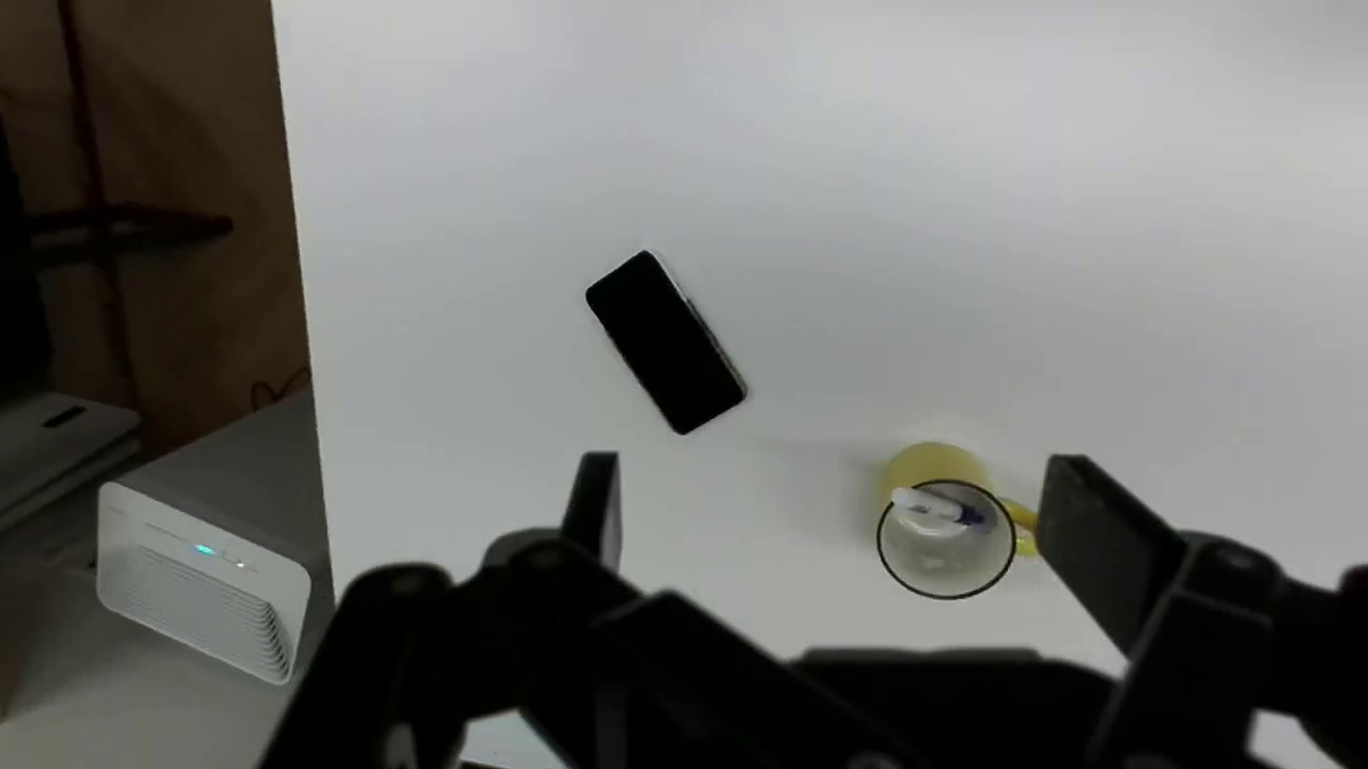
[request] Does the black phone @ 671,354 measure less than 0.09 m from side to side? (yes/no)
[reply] Yes
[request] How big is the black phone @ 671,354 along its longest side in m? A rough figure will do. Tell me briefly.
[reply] About 0.15 m.
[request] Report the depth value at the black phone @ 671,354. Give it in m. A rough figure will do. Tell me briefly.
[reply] 0.65 m from the camera.
